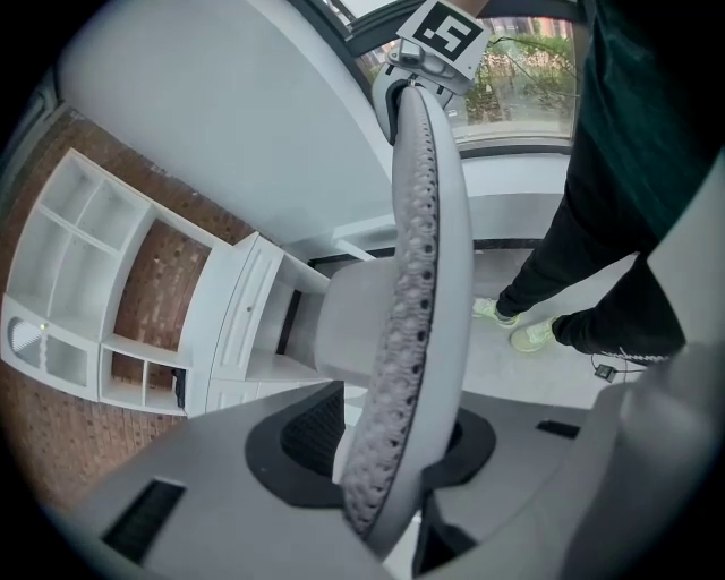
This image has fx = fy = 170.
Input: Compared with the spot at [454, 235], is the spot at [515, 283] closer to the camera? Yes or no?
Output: No
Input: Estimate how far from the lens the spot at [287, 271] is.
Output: Approximately 39.9 inches
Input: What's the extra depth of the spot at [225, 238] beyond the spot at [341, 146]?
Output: Approximately 20.2 inches
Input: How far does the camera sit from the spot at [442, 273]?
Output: Approximately 2.5 inches
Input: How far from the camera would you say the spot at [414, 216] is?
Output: Approximately 2.9 inches
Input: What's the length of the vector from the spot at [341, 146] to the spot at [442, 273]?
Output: Approximately 27.0 inches
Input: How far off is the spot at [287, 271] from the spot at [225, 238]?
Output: Approximately 23.0 inches
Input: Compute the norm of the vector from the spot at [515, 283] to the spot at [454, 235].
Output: Approximately 27.6 inches
